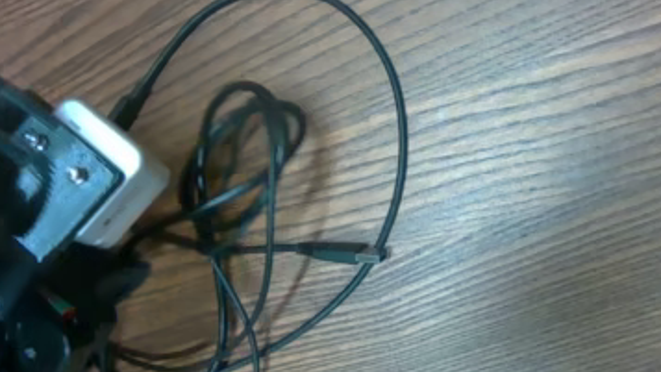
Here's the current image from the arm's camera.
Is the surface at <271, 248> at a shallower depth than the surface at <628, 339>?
no
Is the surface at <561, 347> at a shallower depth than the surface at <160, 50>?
yes
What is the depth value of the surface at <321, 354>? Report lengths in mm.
approx. 326 mm
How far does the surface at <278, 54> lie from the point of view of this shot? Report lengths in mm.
approx. 338 mm
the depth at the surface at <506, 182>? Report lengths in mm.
approx. 297 mm
